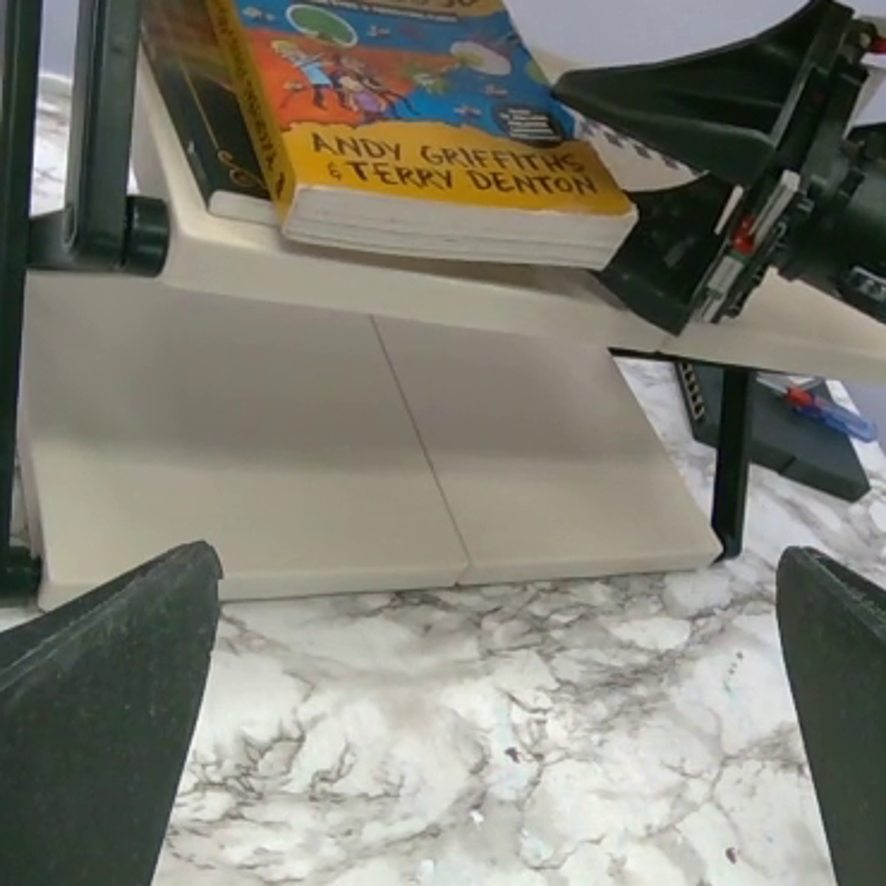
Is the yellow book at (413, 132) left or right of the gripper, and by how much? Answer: 39mm left
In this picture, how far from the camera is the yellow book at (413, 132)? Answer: about 337mm
